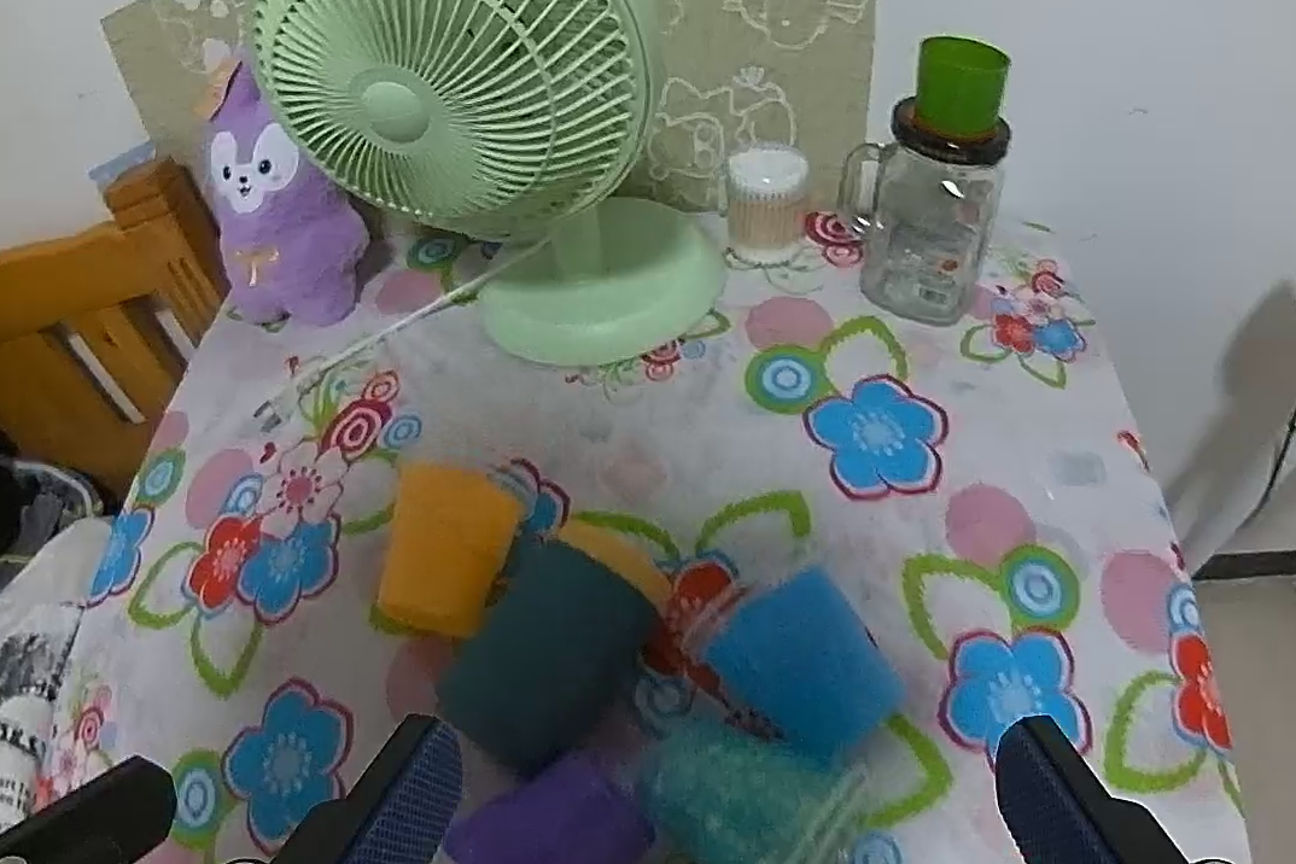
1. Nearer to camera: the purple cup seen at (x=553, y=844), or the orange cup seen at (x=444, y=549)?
the purple cup
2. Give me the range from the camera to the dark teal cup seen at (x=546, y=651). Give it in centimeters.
31.0 cm
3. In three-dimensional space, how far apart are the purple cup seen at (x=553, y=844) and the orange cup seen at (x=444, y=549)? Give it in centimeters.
15.2 cm
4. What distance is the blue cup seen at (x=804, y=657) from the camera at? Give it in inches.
11.8 in
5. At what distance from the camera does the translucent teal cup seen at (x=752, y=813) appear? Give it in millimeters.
259 mm
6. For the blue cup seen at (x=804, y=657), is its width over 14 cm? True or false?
false
